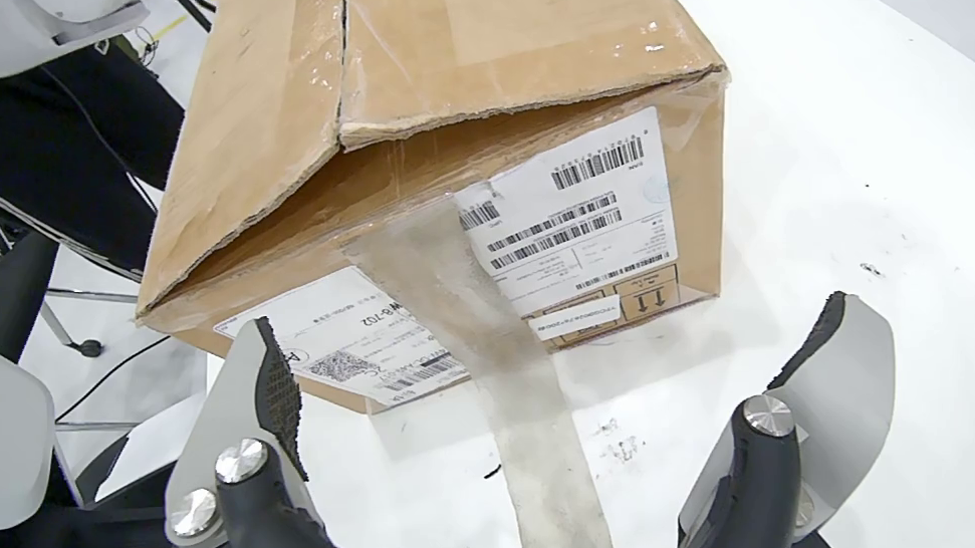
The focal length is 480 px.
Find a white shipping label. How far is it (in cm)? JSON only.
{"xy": [605, 310], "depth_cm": 25.9}
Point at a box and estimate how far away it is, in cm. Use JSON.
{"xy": [440, 19], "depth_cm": 17.8}
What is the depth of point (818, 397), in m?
0.082
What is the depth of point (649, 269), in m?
0.232
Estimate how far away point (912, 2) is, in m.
1.136
